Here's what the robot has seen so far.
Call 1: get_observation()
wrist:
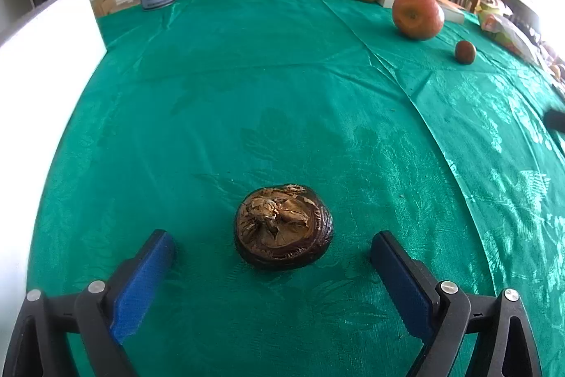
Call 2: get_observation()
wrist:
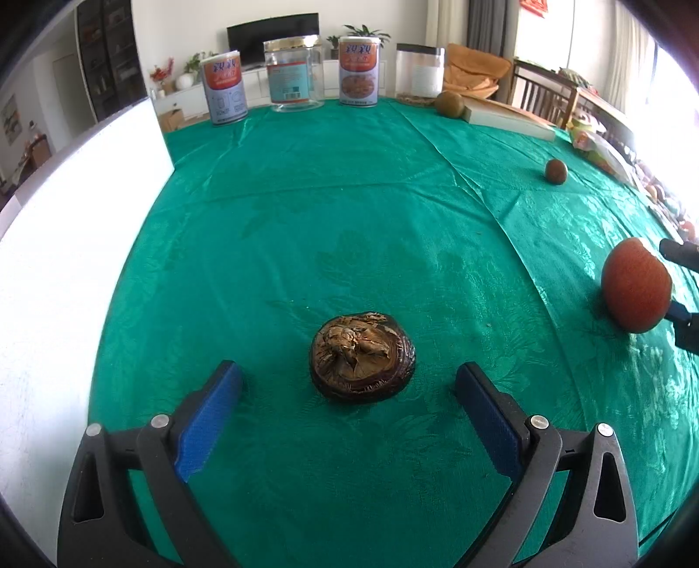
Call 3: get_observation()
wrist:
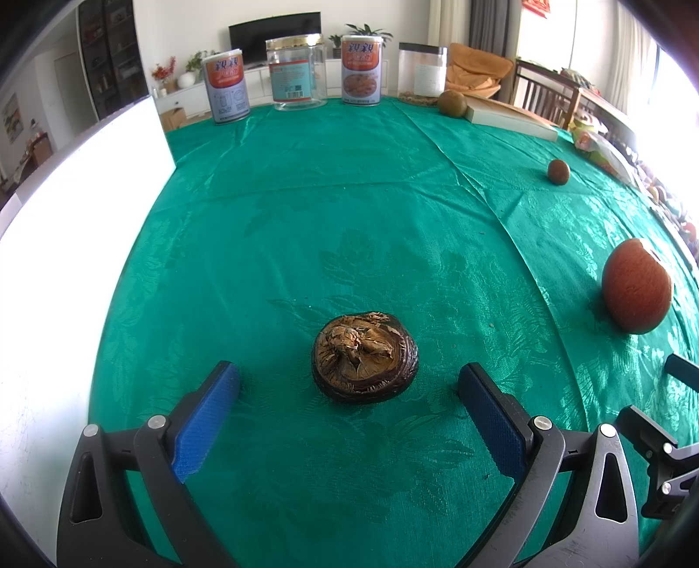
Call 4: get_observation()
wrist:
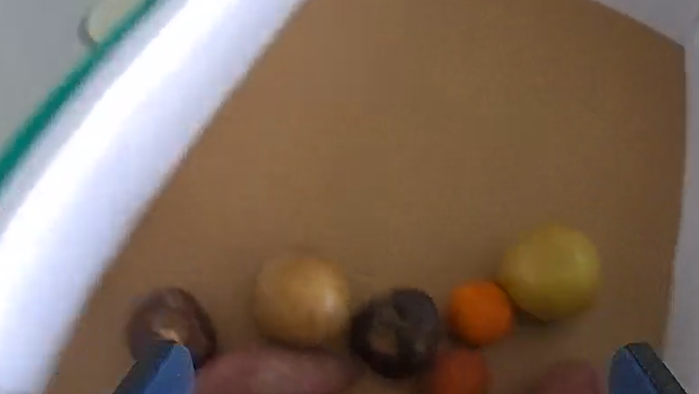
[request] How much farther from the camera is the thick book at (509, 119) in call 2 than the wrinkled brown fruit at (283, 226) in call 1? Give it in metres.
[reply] 0.23 m
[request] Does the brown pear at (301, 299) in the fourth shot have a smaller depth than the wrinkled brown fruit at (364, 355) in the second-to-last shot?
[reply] no
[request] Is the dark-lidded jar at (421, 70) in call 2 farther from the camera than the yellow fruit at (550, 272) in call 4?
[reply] yes
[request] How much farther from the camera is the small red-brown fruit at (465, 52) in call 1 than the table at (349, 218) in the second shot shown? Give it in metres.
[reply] 0.04 m
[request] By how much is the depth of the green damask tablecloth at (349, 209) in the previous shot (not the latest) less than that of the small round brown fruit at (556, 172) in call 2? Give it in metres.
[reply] 0.03 m
